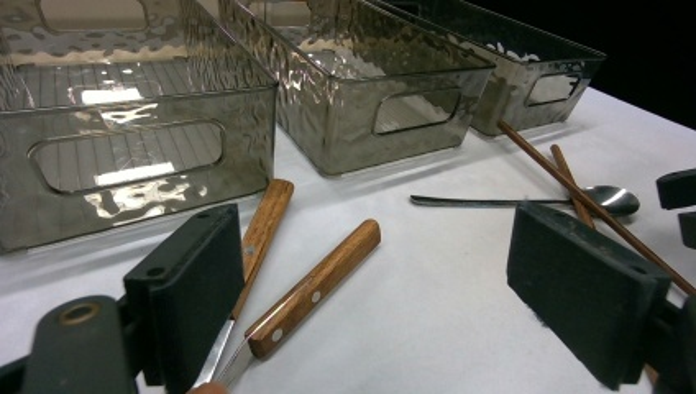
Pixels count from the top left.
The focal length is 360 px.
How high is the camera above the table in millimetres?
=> The camera is at 159 mm.
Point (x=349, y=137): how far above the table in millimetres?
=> It's 35 mm up.
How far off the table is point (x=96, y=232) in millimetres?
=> Its height is 0 mm.
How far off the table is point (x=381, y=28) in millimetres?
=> Its height is 56 mm.
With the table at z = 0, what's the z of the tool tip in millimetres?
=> The drop is 83 mm.
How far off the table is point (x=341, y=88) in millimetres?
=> Its height is 72 mm.
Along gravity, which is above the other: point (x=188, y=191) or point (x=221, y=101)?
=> It's point (x=221, y=101).
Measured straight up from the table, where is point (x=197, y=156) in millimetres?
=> Its height is 38 mm.
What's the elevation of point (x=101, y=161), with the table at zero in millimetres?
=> Its height is 47 mm.
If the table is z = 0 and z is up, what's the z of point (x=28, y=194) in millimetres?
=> It's 37 mm up.
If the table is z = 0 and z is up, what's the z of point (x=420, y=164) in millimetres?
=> It's 0 mm up.
